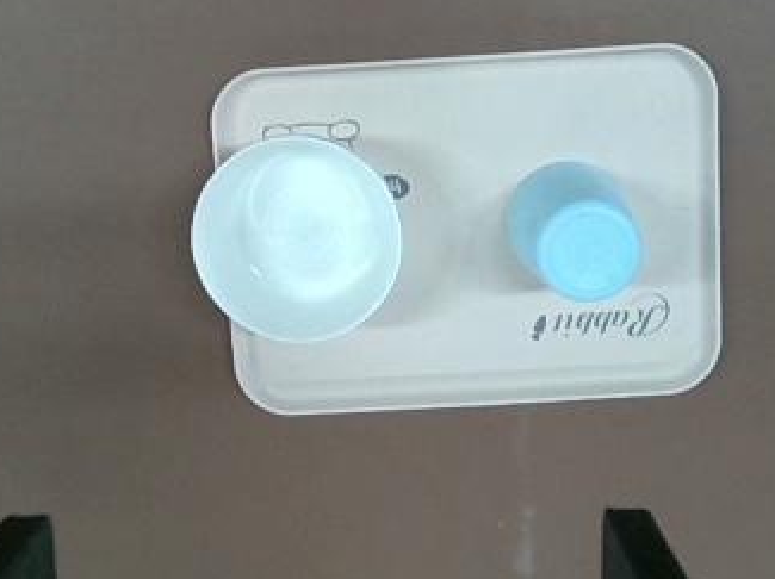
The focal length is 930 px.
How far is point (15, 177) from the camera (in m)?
0.579
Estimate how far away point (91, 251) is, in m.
0.585
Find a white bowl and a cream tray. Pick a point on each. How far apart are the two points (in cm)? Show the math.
White bowl: at (294, 237), depth ≈ 56.4 cm
Cream tray: at (671, 98), depth ≈ 56.0 cm
Difference in the image plane ≈ 24.4 cm
Depth difference = 56.4 − 56.0 = 0.4 cm
Distance = √(difference in the image plane² + depth difference²) = √(24.4² + 0.4²) = 24.4 cm
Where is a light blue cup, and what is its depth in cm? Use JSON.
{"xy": [575, 237], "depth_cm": 48.2}
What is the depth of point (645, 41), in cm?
55.7
